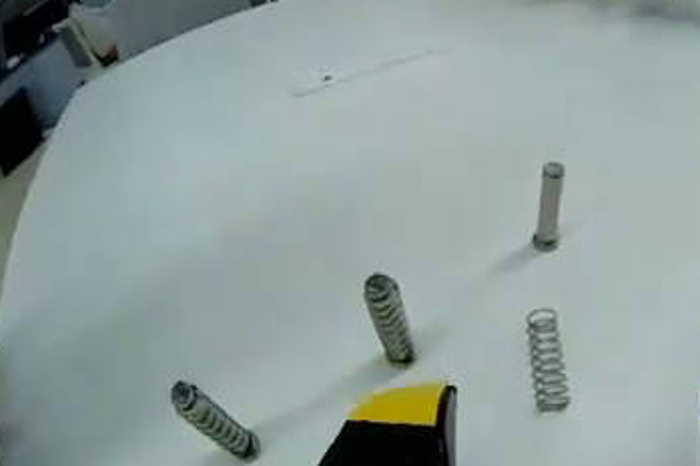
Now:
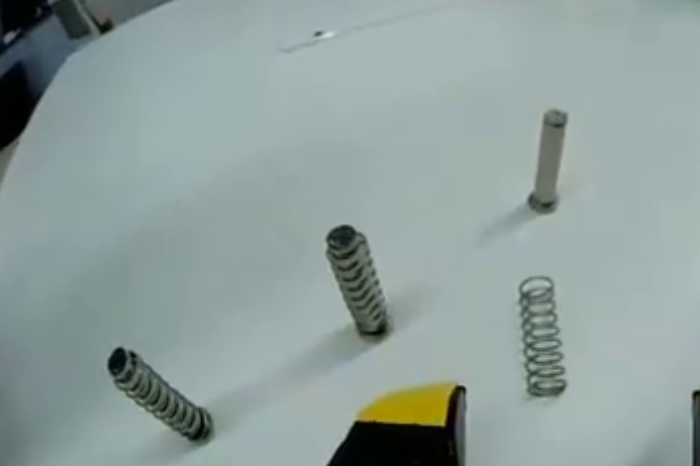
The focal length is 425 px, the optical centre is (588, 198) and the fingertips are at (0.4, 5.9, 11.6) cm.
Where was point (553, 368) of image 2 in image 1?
[558, 387]
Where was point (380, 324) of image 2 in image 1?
[407, 353]
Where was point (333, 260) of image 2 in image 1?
[370, 302]
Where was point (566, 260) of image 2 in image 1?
[570, 293]
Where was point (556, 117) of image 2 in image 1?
[554, 169]
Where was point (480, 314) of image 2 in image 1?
[493, 343]
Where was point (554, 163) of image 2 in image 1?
[554, 209]
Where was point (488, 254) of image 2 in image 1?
[497, 289]
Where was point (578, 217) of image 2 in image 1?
[580, 252]
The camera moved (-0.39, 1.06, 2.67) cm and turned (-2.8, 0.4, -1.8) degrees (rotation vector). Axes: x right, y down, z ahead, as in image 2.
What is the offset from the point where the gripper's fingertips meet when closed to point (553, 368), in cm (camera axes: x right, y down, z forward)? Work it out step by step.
In image 1: (558, 387)
Lens distortion: too large to triangulate
Depth ≈ 16.2 cm
Right of the camera ≈ -1.4 cm
Down from the camera ≈ 6.9 cm
From the fingertips = (right, down, depth) − fingertips = (-1.4, 6.9, 16.2) − (0.4, 5.9, 11.6) = (-1.8, 1.0, 4.6) cm
Between the fingers? no
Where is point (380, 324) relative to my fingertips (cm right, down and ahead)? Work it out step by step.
In image 1: (407, 353)
Lens distortion: significant, but it mostly cancels in the depth
With the camera's turn undone = (407, 353) rotated by (2.8, -0.4, 1.8) degrees = (402, 325)
Shift in x = 402 − 380 = 22 px
Pixels from centre = 402 − 588 = -186 px
Depth = (focal length × move right − pixels from centre × move ahead) ÷ shift = (425 × (-0.39) − (-186) × 2.67) ÷ 22 = (-165.75 − (-496.62)) ÷ 22 = 330.87 ÷ 22 = 15.0 cm
Right of the camera ≈ -8.3 cm
Down from the camera ≈ 5.0 cm
From the fingertips = (right, down, depth) − fingertips = (-8.3, 5.0, 15.0) − (0.4, 5.9, 11.6) = (-8.7, -0.9, 3.4) cm
Between the fingers? no
